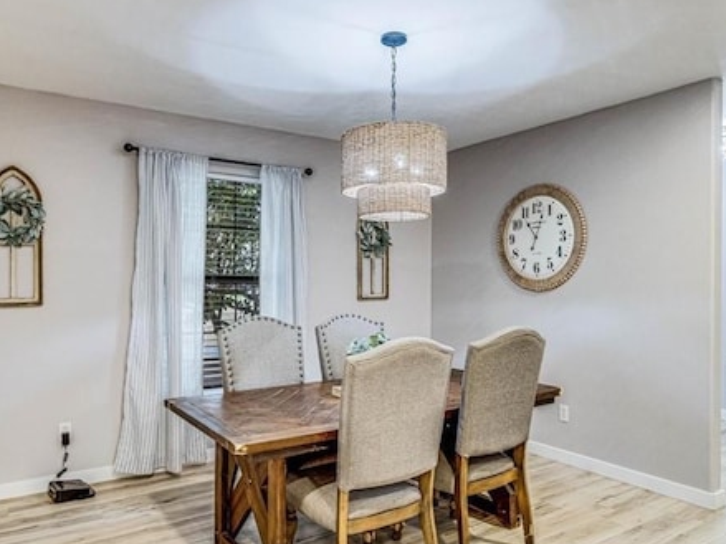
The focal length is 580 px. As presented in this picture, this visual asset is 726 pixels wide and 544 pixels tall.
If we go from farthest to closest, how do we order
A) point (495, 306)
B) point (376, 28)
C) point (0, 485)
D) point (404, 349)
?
point (495, 306)
point (0, 485)
point (376, 28)
point (404, 349)

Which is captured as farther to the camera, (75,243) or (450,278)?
(450,278)

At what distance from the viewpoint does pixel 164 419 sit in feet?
12.9

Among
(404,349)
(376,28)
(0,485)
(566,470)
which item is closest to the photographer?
(404,349)

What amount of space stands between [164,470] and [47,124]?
2.37 meters

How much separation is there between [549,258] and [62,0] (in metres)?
3.43

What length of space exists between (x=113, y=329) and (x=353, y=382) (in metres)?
2.36

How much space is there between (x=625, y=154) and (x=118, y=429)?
3.82m

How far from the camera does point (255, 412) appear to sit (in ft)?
8.45

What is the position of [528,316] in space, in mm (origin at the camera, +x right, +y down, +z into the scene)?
(1285, 351, 4550)

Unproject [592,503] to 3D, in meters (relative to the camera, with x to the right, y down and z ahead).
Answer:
(1.36, 1.37, 3.43)

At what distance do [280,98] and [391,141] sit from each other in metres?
1.30

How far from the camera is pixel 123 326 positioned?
3.88 metres

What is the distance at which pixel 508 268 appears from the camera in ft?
15.5

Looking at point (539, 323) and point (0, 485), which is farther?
point (539, 323)

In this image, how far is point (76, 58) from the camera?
312cm

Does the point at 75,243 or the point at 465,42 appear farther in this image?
the point at 75,243

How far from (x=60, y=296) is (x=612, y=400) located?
368 centimetres

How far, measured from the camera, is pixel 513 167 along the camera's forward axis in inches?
185

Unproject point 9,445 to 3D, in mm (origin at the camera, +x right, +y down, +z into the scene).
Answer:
(-2140, 1051, 3457)

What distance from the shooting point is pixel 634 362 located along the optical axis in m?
3.83

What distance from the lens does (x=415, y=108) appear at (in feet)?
13.3

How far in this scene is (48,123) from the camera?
3.65m
